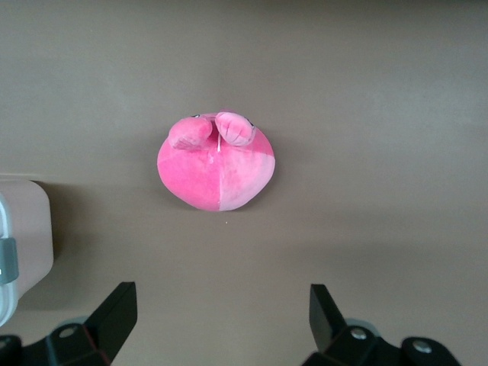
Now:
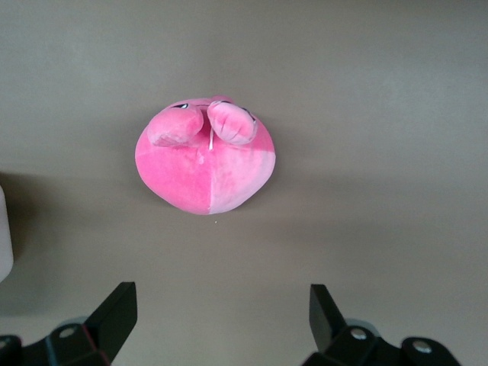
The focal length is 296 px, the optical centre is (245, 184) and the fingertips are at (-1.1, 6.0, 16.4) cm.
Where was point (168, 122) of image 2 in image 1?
[185, 127]
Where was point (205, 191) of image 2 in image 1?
[215, 186]
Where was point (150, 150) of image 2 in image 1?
[170, 156]
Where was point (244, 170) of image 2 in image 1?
[247, 169]
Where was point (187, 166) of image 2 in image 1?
[200, 166]
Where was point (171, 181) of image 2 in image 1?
[188, 180]
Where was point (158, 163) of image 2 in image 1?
[176, 166]
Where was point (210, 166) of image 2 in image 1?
[219, 164]
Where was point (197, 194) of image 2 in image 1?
[209, 189]
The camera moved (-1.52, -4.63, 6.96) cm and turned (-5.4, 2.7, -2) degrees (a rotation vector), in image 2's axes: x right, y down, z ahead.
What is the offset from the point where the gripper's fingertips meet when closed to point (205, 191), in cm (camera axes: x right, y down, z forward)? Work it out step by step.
Match in image 1: (215, 186)
Lens distortion: small
Corrected for the turn = (215, 186) rotated by (5.4, -2.7, 2) degrees = (201, 157)
Disparity in y = 157 - 191 = -34 px
Pixels from centre = 157 - 184 = -27 px
Depth = (focal length · move down - pixels from centre · move ahead) / disparity = (296 · (-4.63) - (-27) · 6.96) / (-34) = (-1370.48 - (-187.92)) / (-34) = -1182.56 / (-34) = 34.8 cm
Right of the camera = (x - centre x) · depth / focal length = (205 - 245) · 34.8 / 296 = -4.7 cm
Down from the camera = (y - centre y) · depth / focal length = (191 - 184) · 34.8 / 296 = 0.8 cm
Offset = (right, down, depth) - fingertips = (-4.7, 0.8, 34.8) - (-1.1, 6.0, 16.4) = (-3.6, -5.2, 18.4) cm
Would the fingertips close on that exact spot? no
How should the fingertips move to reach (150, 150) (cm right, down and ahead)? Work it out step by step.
Match in image 1: (170, 156)
Lens distortion: small
Corrected for the turn = (170, 156) rotated by (5.4, -2.7, 2) degrees = (155, 124)
Disparity in y = 124 - 150 = -26 px
Pixels from centre = 124 - 184 = -60 px
Depth = (focal length · move down - pixels from centre · move ahead) / disparity = (296 · (-4.63) - (-60) · 6.96) / (-26) = (-1370.48 - (-417.6)) / (-26) = -952.88 / (-26) = 36.6 cm
Right of the camera = (x - centre x) · depth / focal length = (150 - 245) · 36.6 / 296 = -11.7 cm
Down from the camera = (y - centre y) · depth / focal length = (150 - 184) · 36.6 / 296 = -4.2 cm
Offset = (right, down, depth) - fingertips = (-11.7, -4.2, 36.6) - (-1.1, 6.0, 16.4) = (-10.6, -10.2, 20.2) cm
Would the fingertips close on that exact spot? no
